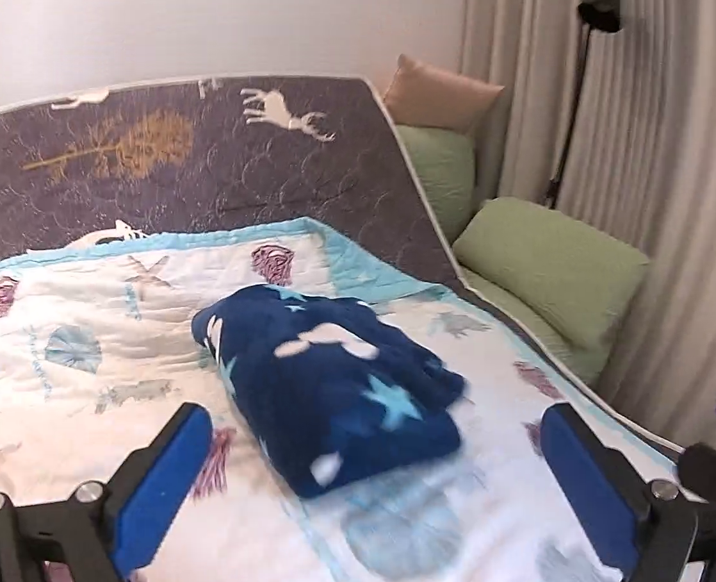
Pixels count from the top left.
Question: Range to pixel (645, 143) in inches? Roughly is fine. Format: JSON
Answer: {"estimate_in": 31}

Question: Range to pixel (437, 231) in inches? Roughly is fine. Format: JSON
Answer: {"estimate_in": 40}

Question: Range to pixel (273, 575) in inches? Roughly is fine. Format: JSON
Answer: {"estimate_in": 10}

Question: Range to pixel (346, 532) in inches? Roughly is fine. Format: JSON
Answer: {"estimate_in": 12}

